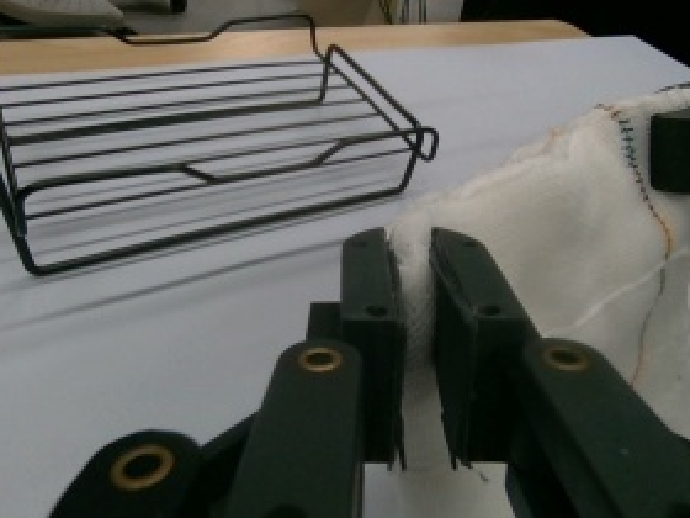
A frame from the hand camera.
Compare the point at column 99, row 336 with the fabric at column 570, row 255: which one is closer to the camera? Return JSON.
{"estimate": "fabric at column 570, row 255"}

Estimate depth: the point at column 92, row 279. Measure in mm. Return JSON.
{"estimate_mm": 236}

camera to the point at column 543, row 287 distance pls
Measure in mm. Return JSON.
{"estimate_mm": 135}

How much more distant from the viewpoint is the point at column 89, row 425 than the point at column 385, row 371, in mm? Return JSON.
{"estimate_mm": 113}

Tell me which of the point at column 161, row 250 and the point at column 301, row 67 sits nearer to the lens. Return JSON.
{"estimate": "point at column 161, row 250"}

